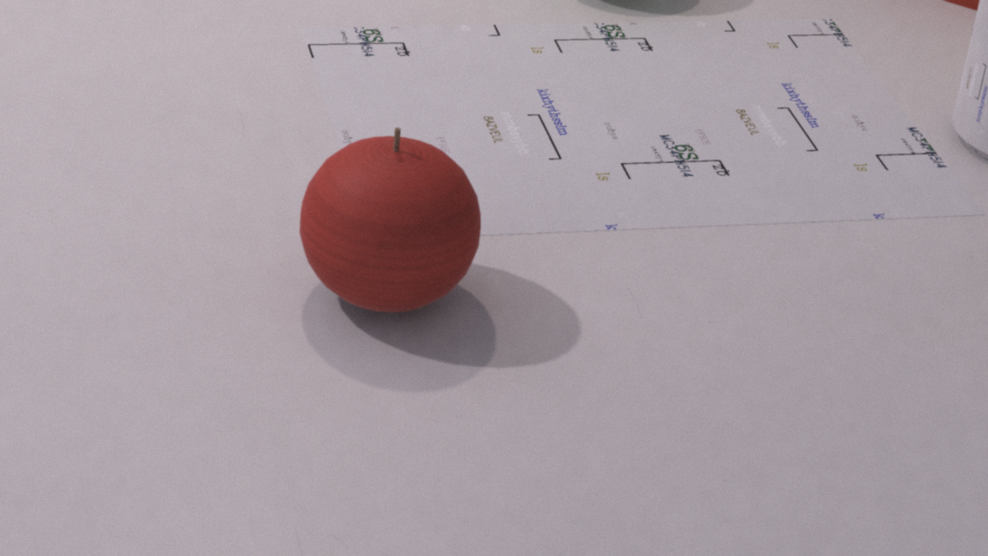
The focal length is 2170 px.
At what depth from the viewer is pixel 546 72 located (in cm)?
111.5

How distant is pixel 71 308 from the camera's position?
0.895 m

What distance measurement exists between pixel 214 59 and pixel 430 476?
1.144 ft

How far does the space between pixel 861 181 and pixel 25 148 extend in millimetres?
397

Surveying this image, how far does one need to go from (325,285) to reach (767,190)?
244mm

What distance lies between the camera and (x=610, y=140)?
105.9cm

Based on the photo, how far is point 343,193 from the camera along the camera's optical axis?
2.876ft

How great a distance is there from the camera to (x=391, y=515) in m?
0.800

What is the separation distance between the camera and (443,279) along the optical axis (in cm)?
88.8

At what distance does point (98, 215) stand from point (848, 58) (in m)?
0.428

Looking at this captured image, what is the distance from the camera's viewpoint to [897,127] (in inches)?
43.27

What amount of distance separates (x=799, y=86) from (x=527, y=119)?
0.155 m

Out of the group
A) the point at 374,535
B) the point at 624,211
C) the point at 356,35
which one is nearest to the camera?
the point at 374,535

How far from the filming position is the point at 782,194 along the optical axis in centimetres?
102.9

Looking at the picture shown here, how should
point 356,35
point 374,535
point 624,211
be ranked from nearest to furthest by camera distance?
point 374,535 → point 624,211 → point 356,35

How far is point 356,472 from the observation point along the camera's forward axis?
0.820 m

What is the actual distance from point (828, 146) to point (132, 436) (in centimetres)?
41.2

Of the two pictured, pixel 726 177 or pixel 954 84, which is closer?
pixel 726 177

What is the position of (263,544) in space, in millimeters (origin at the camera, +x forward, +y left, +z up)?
(780, 83, -96)

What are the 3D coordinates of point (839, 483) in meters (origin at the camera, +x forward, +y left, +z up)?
(0.842, -0.134, -0.080)

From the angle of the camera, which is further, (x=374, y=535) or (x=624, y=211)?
(x=624, y=211)

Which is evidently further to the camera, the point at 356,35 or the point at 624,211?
the point at 356,35

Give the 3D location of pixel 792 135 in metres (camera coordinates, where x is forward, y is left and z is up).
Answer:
(1.081, -0.149, 0.071)
